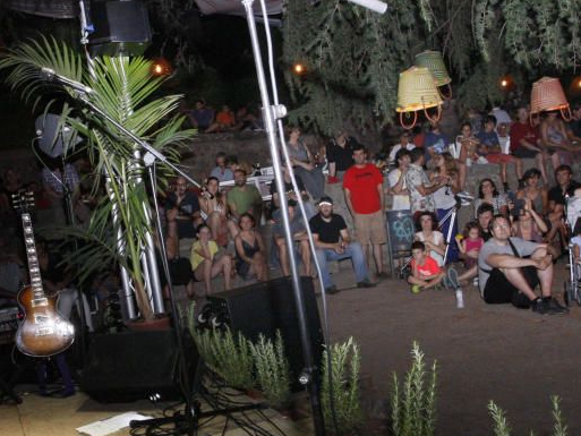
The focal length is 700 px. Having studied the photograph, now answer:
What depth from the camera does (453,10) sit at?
5624 millimetres

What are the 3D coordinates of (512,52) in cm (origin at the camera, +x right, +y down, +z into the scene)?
(109, -83, 376)

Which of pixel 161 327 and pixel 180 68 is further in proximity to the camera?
pixel 180 68

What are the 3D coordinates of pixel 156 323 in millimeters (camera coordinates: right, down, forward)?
(-965, 762, 4957)

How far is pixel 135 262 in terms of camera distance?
5308 millimetres

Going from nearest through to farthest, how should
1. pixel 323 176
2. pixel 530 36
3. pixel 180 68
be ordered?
1. pixel 530 36
2. pixel 323 176
3. pixel 180 68

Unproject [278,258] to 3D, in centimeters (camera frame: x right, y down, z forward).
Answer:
(-20, 60, 1025)

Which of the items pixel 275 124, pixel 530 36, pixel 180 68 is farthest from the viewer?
pixel 180 68

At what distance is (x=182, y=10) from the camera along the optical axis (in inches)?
383

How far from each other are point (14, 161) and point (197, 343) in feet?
36.7

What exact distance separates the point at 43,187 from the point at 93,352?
6.96 meters

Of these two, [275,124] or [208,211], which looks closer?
[275,124]

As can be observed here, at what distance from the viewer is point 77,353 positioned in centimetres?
556

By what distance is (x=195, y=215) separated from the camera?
32.6ft

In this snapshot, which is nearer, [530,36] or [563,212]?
[530,36]

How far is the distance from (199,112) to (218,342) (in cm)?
1040

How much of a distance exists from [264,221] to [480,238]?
126 inches

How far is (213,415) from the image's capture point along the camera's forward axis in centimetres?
403

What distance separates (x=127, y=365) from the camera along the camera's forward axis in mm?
4502

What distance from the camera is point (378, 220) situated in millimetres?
10431

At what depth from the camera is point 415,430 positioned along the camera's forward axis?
3129 millimetres

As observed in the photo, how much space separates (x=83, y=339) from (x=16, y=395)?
0.81m

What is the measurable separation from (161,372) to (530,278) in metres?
4.98
